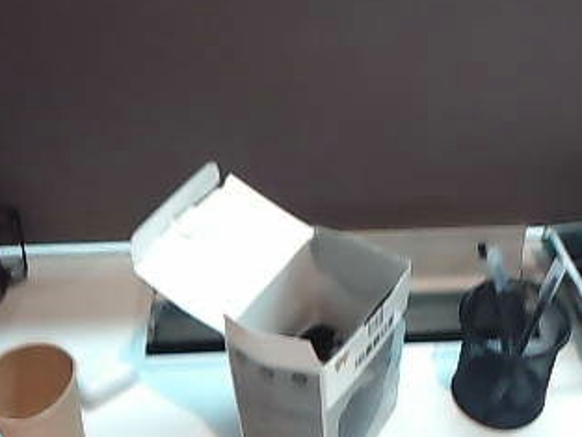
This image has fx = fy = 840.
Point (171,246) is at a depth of 61.9 cm.
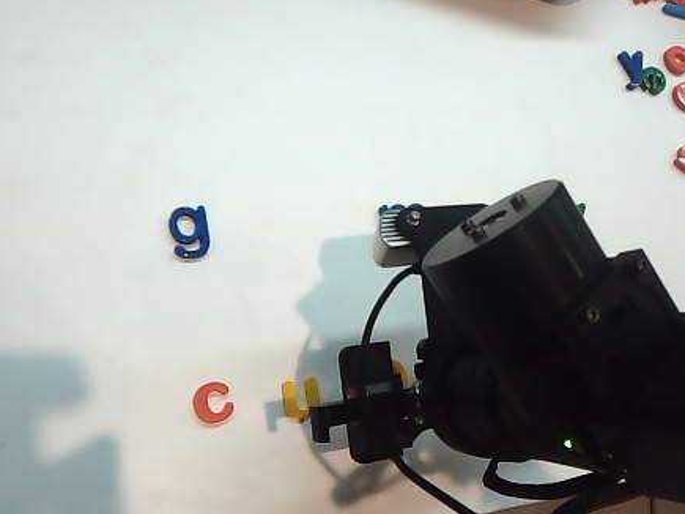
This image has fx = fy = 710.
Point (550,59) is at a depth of 57.5 cm.
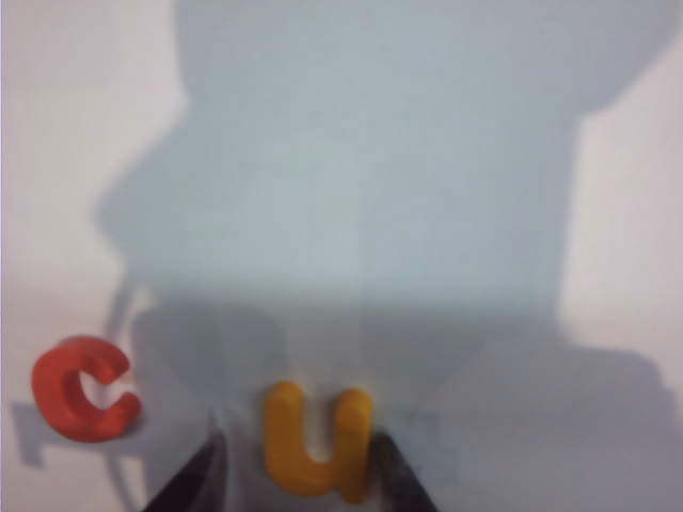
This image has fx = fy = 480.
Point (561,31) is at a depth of 7.7 cm.
